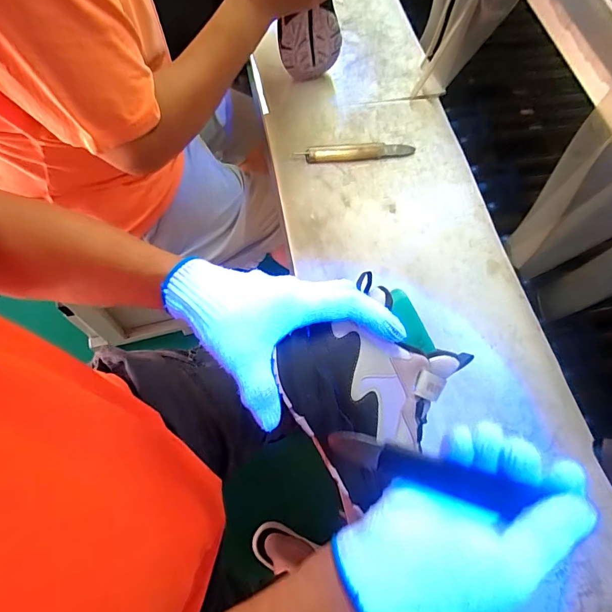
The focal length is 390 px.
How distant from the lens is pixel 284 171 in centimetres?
59.2

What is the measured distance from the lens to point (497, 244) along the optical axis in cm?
56.0

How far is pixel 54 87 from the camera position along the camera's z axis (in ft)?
1.242

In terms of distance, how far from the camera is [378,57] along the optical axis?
0.719 m

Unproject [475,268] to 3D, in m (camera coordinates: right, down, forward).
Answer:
(0.233, -0.051, 0.548)

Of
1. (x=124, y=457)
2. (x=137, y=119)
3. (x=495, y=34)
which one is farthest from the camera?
(x=495, y=34)

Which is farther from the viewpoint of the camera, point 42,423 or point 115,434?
point 115,434

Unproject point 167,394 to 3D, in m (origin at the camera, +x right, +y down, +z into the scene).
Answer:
(-0.187, 0.120, 0.527)

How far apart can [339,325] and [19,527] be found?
0.807 ft

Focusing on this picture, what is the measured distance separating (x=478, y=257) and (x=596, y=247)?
0.139m

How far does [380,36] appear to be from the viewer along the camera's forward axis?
73.9 centimetres

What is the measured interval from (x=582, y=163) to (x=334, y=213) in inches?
11.54

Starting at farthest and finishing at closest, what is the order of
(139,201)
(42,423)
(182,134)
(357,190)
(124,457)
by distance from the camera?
(139,201) → (357,190) → (182,134) → (124,457) → (42,423)

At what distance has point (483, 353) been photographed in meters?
0.495

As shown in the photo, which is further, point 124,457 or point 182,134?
point 182,134

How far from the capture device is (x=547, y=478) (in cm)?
25.8

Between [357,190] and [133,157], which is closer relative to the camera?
[133,157]

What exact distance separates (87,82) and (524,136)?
2.279ft

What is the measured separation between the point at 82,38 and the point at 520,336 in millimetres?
578

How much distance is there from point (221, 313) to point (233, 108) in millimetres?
783

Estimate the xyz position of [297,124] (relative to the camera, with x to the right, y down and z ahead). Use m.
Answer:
(-0.014, -0.292, 0.641)

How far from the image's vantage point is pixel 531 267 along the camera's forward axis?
0.532 meters

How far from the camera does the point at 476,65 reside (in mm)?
783
